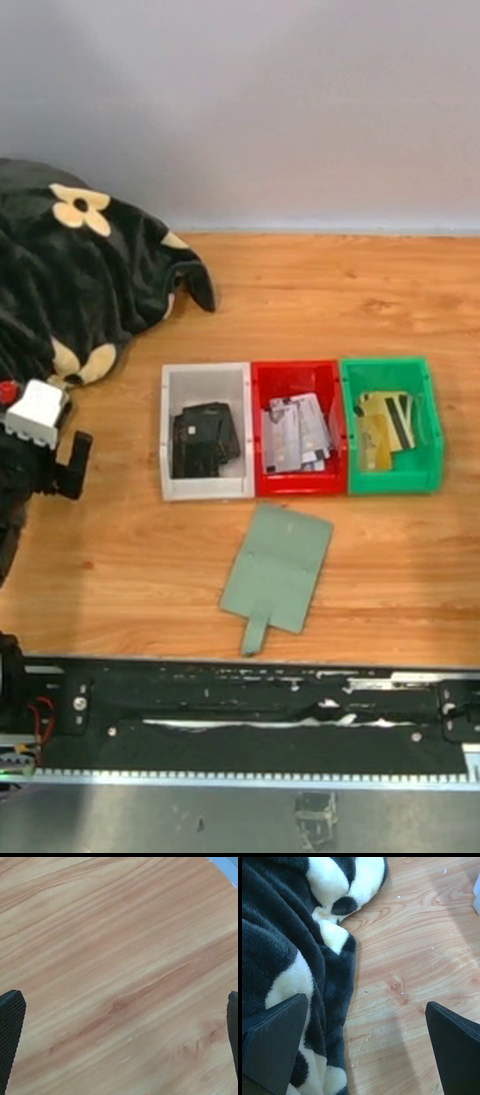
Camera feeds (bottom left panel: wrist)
Compare the depth of pixel column 169, row 885 and pixel column 208, row 1058. Which is farther?
A. pixel column 169, row 885 B. pixel column 208, row 1058
A

Distance, pixel column 27, row 917 to pixel column 169, row 885?
A. 8.7cm B. 12.2cm
B

Who's closer to the camera, pixel column 210, row 1074 or pixel column 27, row 917?
A. pixel column 210, row 1074 B. pixel column 27, row 917
A

Tell me the distance from the viewpoint to pixel column 10, row 883.
A. 17.6cm B. 31.8cm
B

From this vantage point, how far off is pixel column 202, row 904?
A. 273.2cm B. 63.5cm C. 30.6cm D. 131.7cm
C

Depth to pixel column 130, row 902, please.
A. 21.4cm B. 30.8cm C. 14.9cm
B

